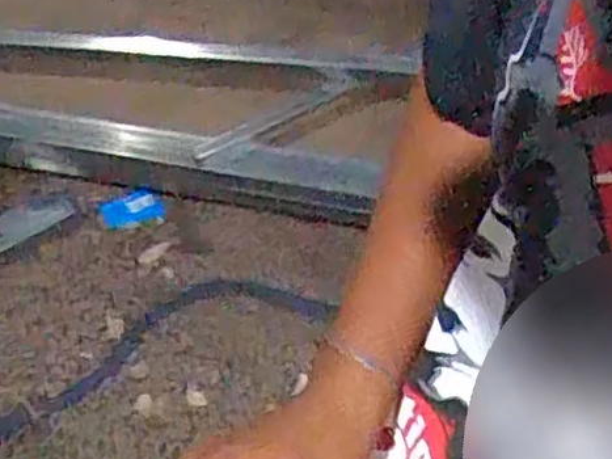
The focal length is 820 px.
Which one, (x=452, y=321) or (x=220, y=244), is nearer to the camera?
(x=452, y=321)

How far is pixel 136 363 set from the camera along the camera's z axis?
4.761 ft

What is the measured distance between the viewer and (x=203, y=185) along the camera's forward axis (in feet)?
5.177

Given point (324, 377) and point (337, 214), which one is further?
point (337, 214)

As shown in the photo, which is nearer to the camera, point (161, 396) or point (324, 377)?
point (324, 377)

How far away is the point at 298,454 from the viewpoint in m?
0.380

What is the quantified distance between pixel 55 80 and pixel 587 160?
1455mm

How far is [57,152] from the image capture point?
141.6 cm

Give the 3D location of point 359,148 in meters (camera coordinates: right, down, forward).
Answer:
(0.108, -0.163, 1.670)

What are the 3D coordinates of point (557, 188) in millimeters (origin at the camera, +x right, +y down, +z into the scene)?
(83, -14, 278)

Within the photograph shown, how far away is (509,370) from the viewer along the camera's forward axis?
32.5 cm

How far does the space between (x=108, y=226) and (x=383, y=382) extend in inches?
47.90

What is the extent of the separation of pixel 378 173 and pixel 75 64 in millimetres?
603

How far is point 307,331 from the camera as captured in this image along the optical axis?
1529mm

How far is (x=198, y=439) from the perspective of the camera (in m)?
1.419

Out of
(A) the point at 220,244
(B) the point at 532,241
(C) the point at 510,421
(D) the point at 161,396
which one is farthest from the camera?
(A) the point at 220,244

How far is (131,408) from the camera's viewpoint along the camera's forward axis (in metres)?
1.410

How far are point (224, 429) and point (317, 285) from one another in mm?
327

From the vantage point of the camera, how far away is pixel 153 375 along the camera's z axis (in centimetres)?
144.3

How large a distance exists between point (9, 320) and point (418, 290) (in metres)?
1.209

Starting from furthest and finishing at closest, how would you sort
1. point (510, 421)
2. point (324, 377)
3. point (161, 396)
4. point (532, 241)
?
1. point (161, 396)
2. point (324, 377)
3. point (510, 421)
4. point (532, 241)

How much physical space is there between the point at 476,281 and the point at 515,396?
1.83 inches

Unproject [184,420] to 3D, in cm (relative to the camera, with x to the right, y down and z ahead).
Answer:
(-21.3, 33.3, 142.7)
